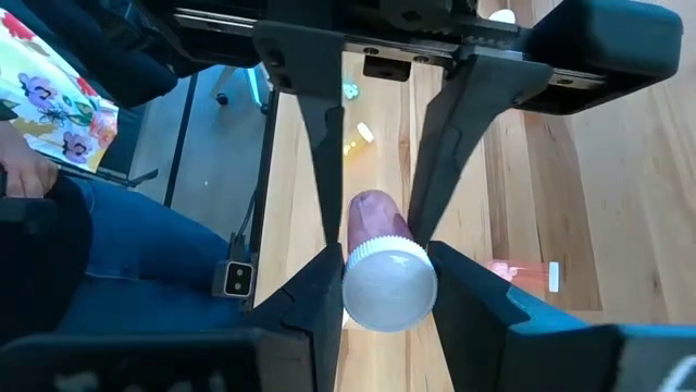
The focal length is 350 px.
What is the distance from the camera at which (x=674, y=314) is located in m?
0.281

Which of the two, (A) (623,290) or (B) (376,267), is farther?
(A) (623,290)

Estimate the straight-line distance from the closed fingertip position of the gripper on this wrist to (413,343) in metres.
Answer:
0.297

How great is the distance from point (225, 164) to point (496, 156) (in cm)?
165.3

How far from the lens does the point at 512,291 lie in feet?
0.237

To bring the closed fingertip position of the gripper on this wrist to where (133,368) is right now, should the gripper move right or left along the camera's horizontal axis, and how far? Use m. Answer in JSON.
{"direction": "left", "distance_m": 0.033}

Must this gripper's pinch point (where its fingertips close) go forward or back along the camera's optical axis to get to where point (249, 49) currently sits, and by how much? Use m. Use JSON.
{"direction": "forward", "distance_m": 0.033}

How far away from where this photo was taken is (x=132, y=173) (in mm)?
2203

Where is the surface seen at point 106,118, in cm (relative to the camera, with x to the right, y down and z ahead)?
(-143.9, -44.9, 200.8)

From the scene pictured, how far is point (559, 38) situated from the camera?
12.2 centimetres

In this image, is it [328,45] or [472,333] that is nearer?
[472,333]

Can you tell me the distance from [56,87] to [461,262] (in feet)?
7.844

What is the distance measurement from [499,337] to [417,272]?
3.3cm

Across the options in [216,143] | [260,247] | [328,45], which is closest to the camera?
[328,45]

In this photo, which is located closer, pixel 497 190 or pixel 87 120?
pixel 497 190

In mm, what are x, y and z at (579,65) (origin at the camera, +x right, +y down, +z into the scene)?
(75, -44, 117)

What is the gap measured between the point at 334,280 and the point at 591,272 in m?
0.323

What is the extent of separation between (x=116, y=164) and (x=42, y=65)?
1.989ft

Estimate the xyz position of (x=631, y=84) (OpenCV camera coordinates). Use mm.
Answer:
(95, -38, 120)

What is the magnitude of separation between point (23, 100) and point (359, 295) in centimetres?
229.8

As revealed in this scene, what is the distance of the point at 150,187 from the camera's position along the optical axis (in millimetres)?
2067

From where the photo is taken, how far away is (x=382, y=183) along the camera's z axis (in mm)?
441

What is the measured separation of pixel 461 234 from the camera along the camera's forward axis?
0.378m

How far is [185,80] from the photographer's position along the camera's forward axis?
2238 millimetres

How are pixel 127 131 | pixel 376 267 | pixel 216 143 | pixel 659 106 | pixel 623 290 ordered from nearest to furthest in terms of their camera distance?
pixel 376 267
pixel 623 290
pixel 659 106
pixel 216 143
pixel 127 131

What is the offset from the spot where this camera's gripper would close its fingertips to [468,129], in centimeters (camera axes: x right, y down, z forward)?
(2.5, -3.9, 0.1)

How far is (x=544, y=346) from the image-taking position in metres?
0.050
